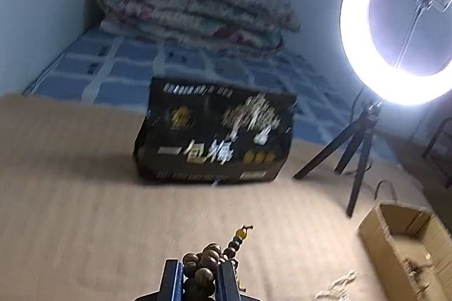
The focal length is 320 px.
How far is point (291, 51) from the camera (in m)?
1.56
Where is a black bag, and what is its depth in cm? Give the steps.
Pixel: (200, 131)
Edge pixels: (208, 181), (219, 83)
Size in pixels = √((219 - 208)² + (181 - 83)²) = 99 px
Real size ≈ 14.6 cm
Distance from the camera = focal length × real size / size in pixels = 320 × 14.6 / 99 = 47.2 cm
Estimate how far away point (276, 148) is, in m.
0.50
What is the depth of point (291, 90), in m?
1.01
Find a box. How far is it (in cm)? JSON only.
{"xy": [427, 278], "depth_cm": 44.0}
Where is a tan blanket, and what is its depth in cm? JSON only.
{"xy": [39, 242], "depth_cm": 33.6}
